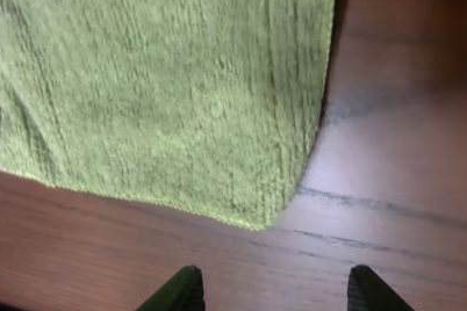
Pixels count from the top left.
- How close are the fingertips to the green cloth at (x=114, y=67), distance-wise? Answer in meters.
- 0.119 m
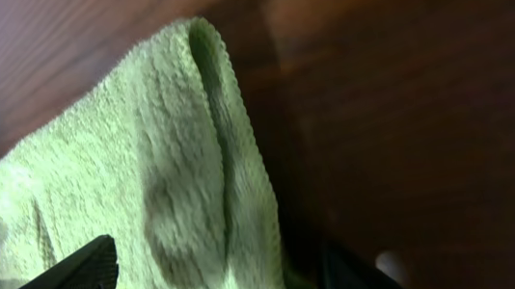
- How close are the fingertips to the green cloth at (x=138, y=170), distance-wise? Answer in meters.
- 0.050 m
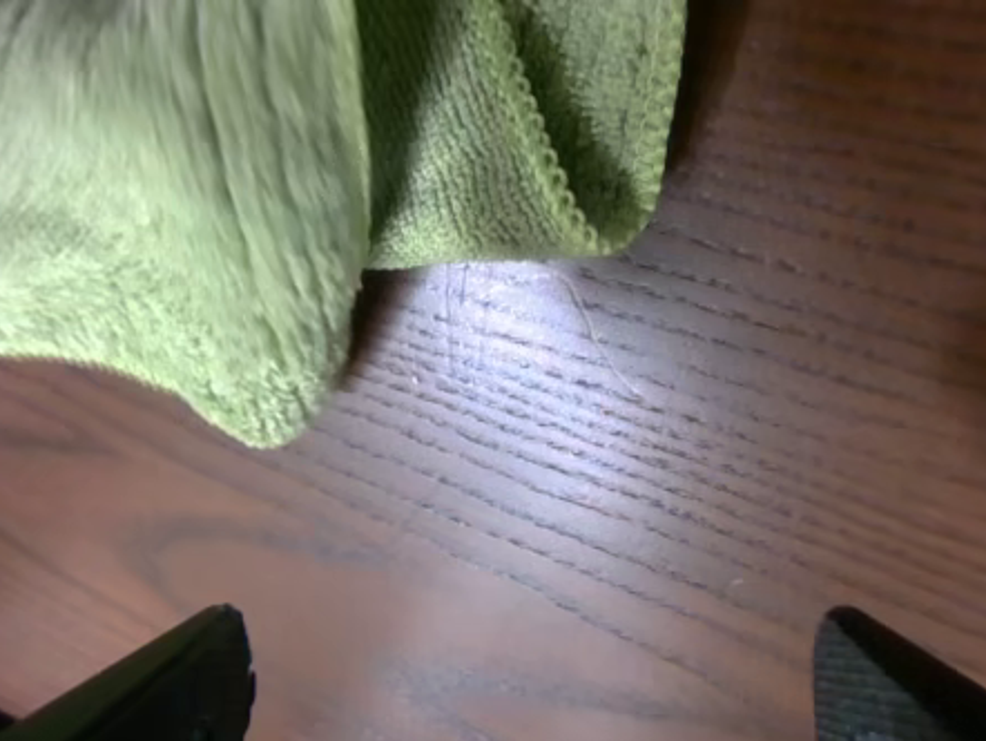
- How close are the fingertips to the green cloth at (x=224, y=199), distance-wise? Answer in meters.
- 0.089 m
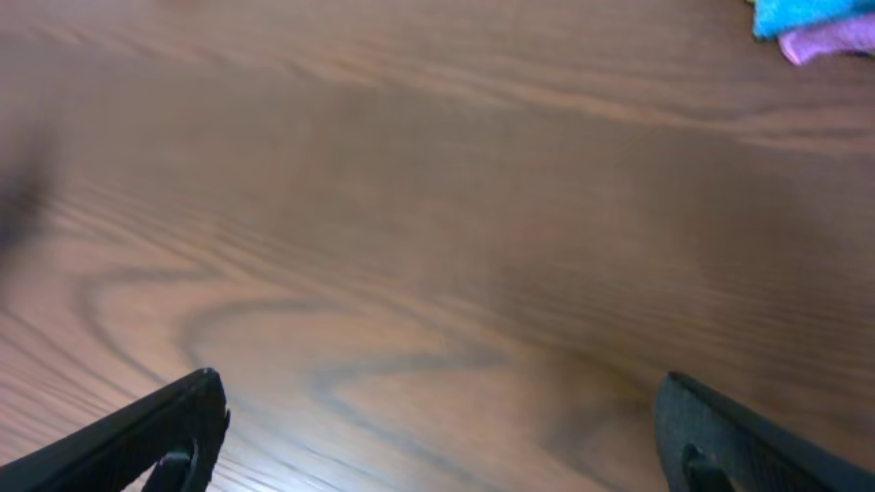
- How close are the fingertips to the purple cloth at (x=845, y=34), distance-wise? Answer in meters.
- 0.363 m
